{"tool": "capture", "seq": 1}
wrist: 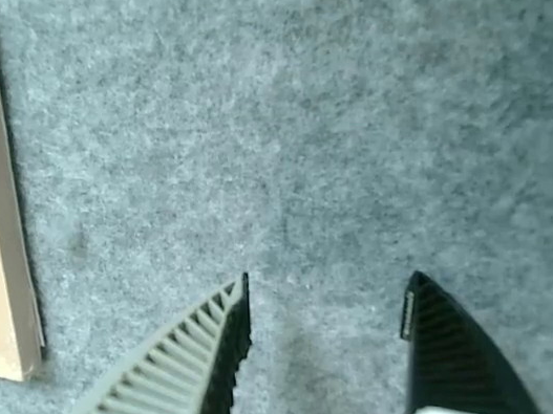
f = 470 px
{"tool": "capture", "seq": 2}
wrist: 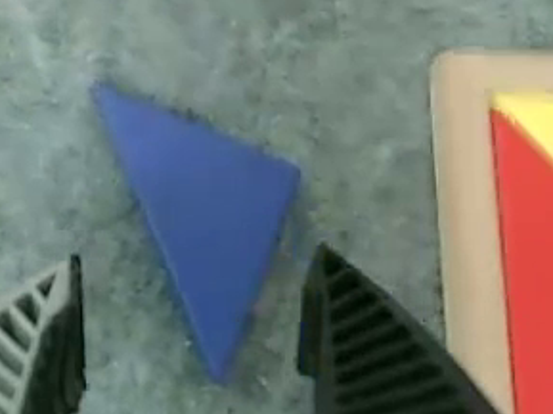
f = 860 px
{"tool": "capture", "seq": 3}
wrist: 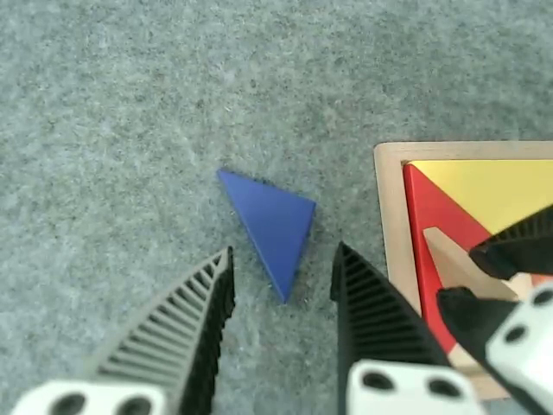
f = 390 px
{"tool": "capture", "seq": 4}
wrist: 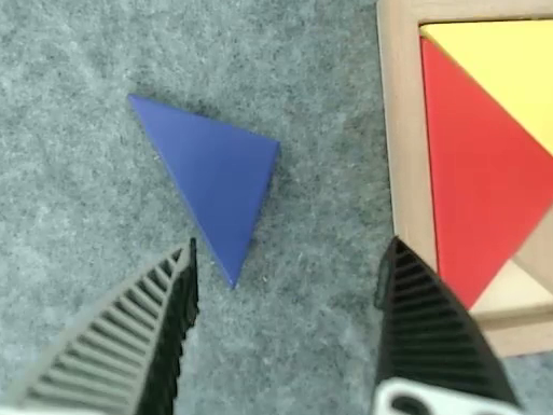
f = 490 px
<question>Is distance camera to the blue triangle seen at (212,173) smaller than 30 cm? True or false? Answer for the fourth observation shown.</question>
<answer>true</answer>
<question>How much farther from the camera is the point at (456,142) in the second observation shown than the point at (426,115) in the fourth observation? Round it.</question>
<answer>4 cm</answer>
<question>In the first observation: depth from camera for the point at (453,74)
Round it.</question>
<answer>around 15 cm</answer>
